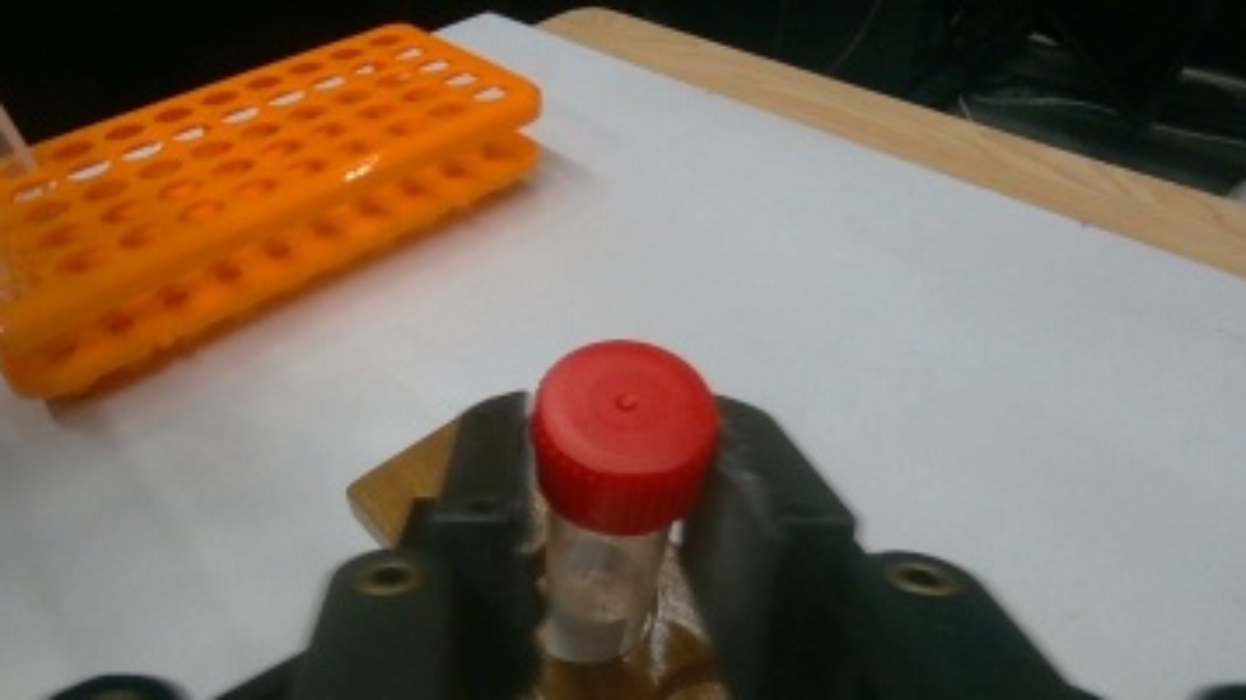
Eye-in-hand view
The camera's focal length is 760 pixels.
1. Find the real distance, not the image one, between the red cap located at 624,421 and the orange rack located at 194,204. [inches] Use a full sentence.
The distance separating the red cap located at 624,421 and the orange rack located at 194,204 is roughly 10.4 inches.
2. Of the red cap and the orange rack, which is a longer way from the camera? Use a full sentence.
Given the red cap and the orange rack, the farther one from the lens is the orange rack.
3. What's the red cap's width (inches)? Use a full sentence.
In reality, the red cap is 0.7 inches wide.
